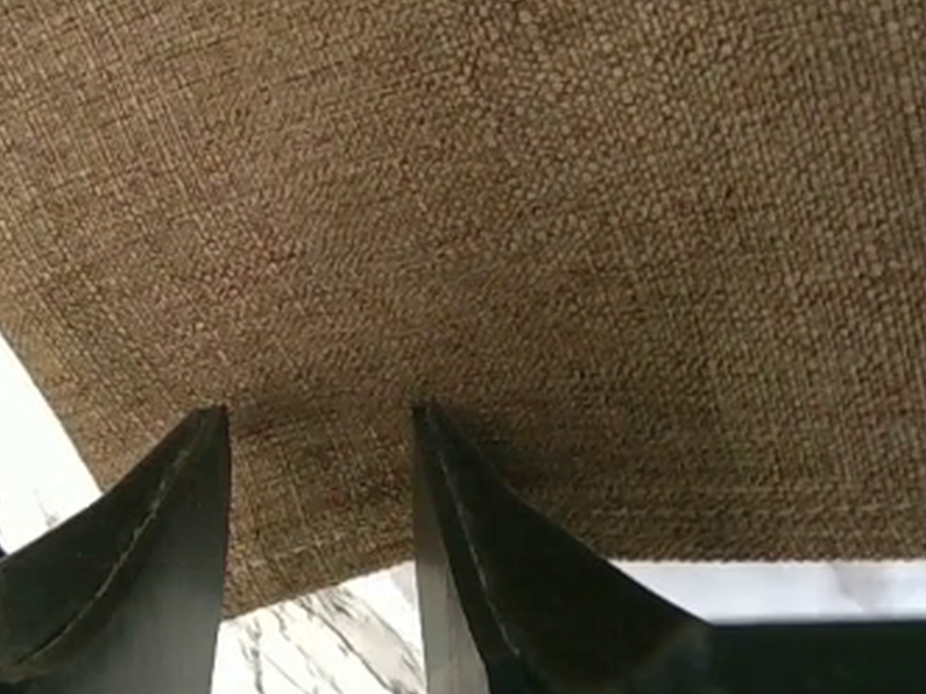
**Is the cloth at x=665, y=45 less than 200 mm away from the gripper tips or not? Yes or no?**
Yes

